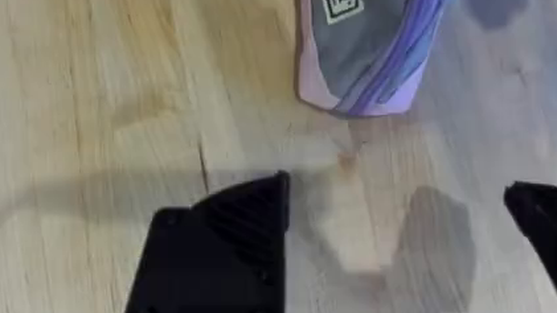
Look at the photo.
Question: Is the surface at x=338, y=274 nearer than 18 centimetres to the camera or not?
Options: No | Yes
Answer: No

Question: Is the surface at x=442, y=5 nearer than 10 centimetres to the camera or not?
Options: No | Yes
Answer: No

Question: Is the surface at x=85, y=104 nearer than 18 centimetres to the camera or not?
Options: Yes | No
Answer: No

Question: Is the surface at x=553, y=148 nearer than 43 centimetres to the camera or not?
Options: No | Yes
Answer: Yes

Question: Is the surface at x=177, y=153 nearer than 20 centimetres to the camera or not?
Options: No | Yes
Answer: No

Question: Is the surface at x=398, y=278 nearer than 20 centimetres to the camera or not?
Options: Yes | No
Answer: No

